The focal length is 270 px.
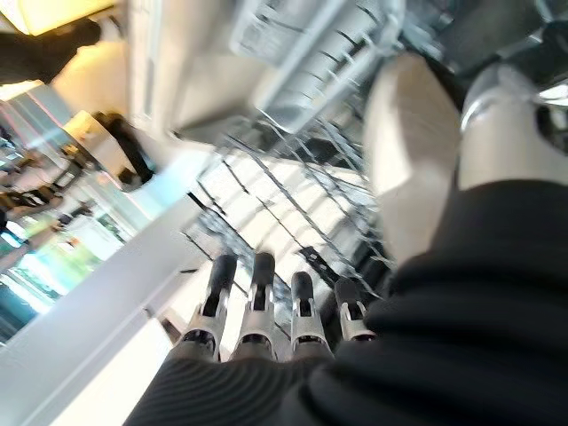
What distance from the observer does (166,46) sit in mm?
240

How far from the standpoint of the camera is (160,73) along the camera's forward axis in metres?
0.27

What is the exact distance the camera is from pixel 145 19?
0.22 m

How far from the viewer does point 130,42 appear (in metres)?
0.25

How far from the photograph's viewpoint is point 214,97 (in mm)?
330

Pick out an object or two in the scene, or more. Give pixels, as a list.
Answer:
- cream disc [409,163]

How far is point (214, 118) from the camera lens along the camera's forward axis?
37.7 centimetres

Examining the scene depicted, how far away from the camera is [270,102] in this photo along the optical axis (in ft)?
0.82
